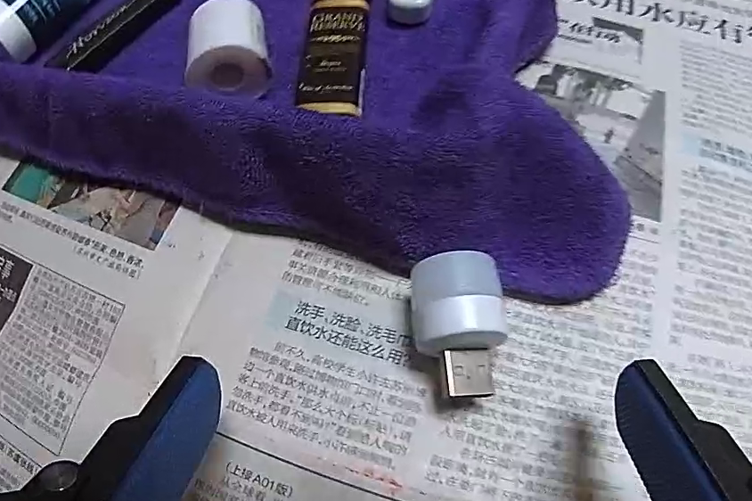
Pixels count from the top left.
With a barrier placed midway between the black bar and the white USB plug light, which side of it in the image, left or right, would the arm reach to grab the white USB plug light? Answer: right
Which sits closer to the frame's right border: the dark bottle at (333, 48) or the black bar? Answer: the dark bottle
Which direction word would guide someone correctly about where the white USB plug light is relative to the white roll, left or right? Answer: right
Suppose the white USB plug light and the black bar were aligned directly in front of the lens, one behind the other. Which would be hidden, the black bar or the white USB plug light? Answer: the black bar
